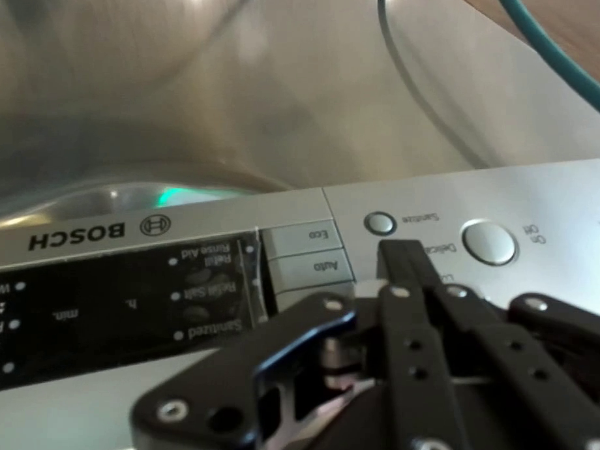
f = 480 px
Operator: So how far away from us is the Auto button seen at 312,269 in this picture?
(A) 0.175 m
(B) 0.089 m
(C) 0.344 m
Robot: A
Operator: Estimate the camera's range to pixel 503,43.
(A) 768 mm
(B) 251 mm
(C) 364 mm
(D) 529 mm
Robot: C
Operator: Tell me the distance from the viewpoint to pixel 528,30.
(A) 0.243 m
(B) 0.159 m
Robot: A
